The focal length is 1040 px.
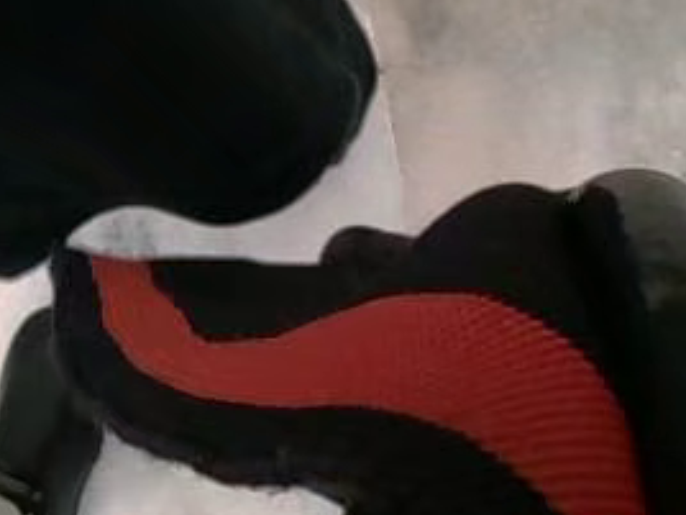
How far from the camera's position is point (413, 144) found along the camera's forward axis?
2.198 feet

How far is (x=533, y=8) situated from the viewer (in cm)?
66.9

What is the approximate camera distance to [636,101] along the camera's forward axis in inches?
25.93

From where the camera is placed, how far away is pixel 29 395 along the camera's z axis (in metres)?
0.645

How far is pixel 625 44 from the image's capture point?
66.2cm

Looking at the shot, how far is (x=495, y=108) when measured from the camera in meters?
0.667

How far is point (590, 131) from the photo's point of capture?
25.98 inches

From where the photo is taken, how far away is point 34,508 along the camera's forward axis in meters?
0.623

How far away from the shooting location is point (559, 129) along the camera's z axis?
26.07 inches
